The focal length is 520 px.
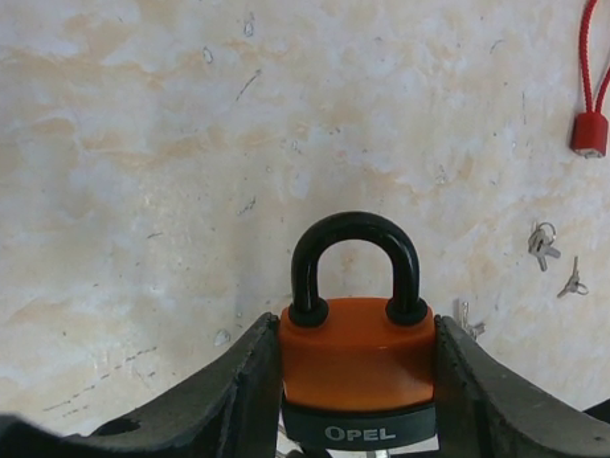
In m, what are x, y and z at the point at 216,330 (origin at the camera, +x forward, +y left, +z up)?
(0.253, 0.042, -0.049)

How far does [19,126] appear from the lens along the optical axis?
0.644 feet

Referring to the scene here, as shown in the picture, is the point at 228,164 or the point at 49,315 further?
the point at 228,164

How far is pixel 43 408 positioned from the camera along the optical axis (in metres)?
0.213

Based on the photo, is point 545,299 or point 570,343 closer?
point 545,299

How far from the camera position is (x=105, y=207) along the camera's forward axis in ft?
0.710

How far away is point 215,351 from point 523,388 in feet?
0.620

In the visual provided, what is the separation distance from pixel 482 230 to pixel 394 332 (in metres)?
0.262

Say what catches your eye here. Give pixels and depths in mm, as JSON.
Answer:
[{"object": "orange padlock", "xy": [357, 367], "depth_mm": 126}]

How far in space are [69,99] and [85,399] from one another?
12.1cm

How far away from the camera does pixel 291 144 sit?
0.861ft

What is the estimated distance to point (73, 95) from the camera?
20.5 centimetres

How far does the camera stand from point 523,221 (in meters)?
0.395

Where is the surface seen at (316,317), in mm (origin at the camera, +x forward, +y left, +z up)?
(132, -3, -23)

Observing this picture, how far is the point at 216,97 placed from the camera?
0.237m

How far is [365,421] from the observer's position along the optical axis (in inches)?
5.22

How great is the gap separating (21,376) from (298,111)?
0.166 metres

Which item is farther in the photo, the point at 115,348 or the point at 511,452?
the point at 115,348
